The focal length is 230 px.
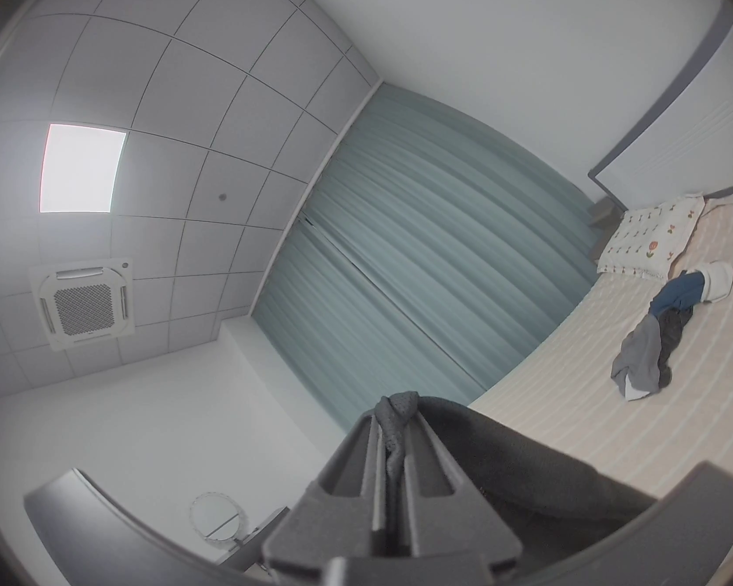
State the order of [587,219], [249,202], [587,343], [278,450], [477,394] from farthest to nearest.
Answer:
[278,450] → [249,202] → [477,394] → [587,219] → [587,343]

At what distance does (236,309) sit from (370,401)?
206.1 centimetres

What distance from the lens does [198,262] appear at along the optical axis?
1.93 meters

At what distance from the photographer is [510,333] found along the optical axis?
5.070ft

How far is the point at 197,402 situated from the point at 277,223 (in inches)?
87.25

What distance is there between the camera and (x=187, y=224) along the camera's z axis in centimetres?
159.0

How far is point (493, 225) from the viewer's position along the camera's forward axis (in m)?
1.53

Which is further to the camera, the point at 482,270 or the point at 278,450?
the point at 278,450

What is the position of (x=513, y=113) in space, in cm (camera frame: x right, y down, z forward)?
(94.1, -118.7, 105.4)

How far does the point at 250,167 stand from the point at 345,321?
1673 mm

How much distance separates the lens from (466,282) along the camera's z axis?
1.68 m

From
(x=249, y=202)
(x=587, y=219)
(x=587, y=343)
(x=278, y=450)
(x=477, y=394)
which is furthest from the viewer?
(x=278, y=450)

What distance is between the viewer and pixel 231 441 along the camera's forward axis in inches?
78.65

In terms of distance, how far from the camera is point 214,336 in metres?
2.80

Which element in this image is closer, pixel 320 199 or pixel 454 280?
pixel 454 280

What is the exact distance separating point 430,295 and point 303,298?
1.43 meters

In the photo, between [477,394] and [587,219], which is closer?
[587,219]

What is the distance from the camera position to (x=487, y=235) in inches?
61.71

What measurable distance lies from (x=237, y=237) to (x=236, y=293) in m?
0.83

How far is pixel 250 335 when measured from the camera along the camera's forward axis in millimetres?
2840

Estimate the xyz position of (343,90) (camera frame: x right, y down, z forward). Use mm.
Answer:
(-247, -1851, 1649)

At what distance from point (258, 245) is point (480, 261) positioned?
2241 mm

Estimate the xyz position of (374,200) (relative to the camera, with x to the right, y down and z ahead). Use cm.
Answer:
(6.9, -84.1, 198.9)
